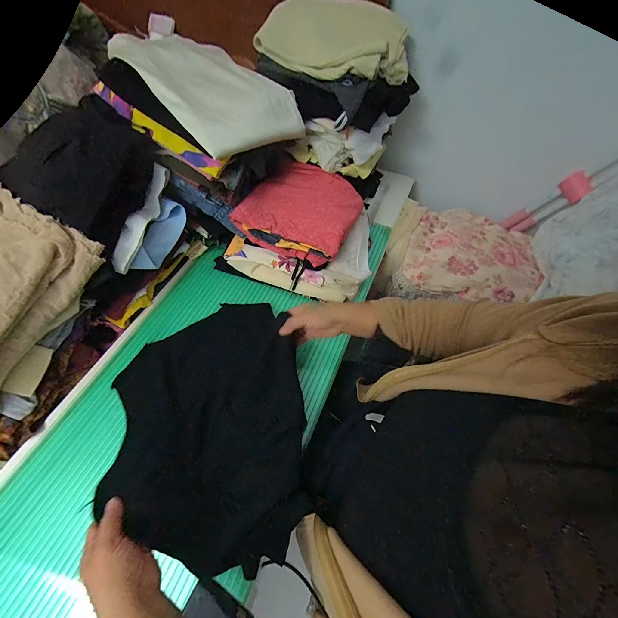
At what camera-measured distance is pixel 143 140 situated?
0.498 meters

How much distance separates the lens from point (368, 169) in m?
0.644

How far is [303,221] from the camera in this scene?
580mm

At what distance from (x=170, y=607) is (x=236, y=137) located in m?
0.647

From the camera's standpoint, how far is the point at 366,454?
40.8 centimetres

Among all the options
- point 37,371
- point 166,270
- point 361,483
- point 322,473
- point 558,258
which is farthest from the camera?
point 558,258

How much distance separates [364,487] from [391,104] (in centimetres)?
69.7

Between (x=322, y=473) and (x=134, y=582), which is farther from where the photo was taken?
(x=322, y=473)

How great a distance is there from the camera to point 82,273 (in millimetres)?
449

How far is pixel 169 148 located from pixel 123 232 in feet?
0.571

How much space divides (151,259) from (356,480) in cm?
53.4

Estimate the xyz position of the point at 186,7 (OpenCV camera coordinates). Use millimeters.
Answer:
(-306, -751, 689)

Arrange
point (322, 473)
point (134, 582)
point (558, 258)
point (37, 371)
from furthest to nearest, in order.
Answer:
point (558, 258) > point (37, 371) > point (322, 473) > point (134, 582)

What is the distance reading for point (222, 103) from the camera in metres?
0.482

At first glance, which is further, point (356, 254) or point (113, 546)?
point (356, 254)

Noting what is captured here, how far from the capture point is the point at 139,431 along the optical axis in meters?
0.460

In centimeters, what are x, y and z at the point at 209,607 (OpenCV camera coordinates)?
(-9.9, 29.6, 27.4)

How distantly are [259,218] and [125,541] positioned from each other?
54.0 centimetres

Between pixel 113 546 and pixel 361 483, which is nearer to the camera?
pixel 113 546

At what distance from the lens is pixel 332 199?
61.4 centimetres

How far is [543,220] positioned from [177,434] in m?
1.067

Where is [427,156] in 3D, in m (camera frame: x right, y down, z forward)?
(0.371, -0.475, 0.861)

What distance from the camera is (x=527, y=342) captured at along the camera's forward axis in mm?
215
